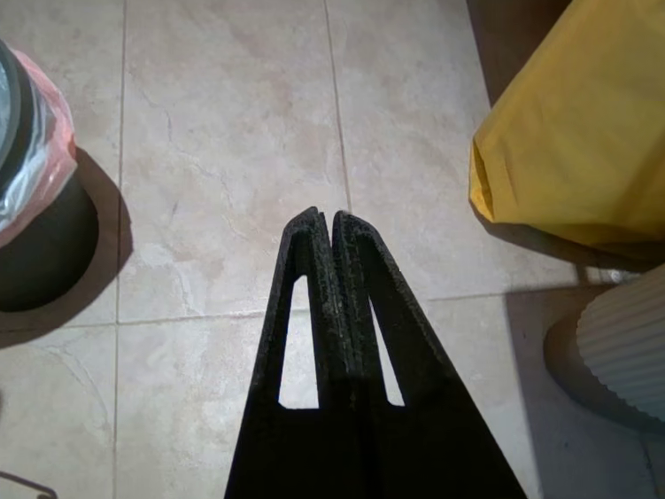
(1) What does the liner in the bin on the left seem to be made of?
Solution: It seems to be made of thin plastic.
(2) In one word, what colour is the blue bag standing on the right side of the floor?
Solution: Yellow
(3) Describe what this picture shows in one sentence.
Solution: A black two-fingered gripper points down over a beige tiled floor, with a lined dark bin on the left, and a yellow bag and a pale ribbed container on the right.
(4) When you look at this picture and think about how far things are from the camera, which would you say is nearer, the yellow bag at 650,125 or the spot at 477,131?
Solution: Between the yellow bag at 650,125 and the spot at 477,131, the lens is nearest to the yellow bag at 650,125.
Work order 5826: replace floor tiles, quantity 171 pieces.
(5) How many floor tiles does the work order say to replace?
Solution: The work order says to replace 171 pieces.
